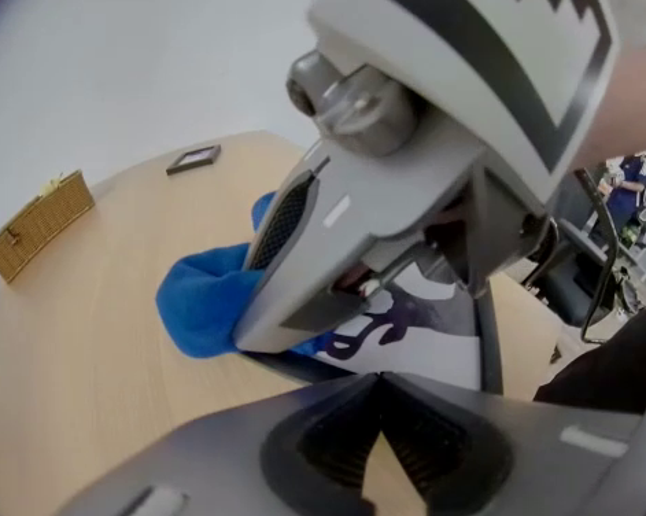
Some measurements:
Input: Tell me the distance from the viewpoint to the surface at (353, 302). Answer in millimetres.
Output: 94 millimeters
Input: depth of the surface at (402, 445)
Answer in millimetres.
Output: 58 millimeters
Input: The surface at (307, 335) is how far from the surface at (316, 393) (millimetres)?
Output: 42 millimeters
Input: please estimate depth for the surface at (316, 393)
Answer in millimetres.
Output: 64 millimeters
Input: camera to the surface at (254, 353) distance pls
Answer in millimetres.
Output: 129 millimeters
Input: How far off is the surface at (402, 445) from the surface at (353, 302) (millimetres)?
Output: 65 millimeters
Input: Depth check: is the surface at (307, 335) in front of the surface at (191, 368) from the camera's point of view?
Output: Yes
Input: What depth does the camera see the surface at (264, 183) at (millimetres)?
Output: 355 millimeters
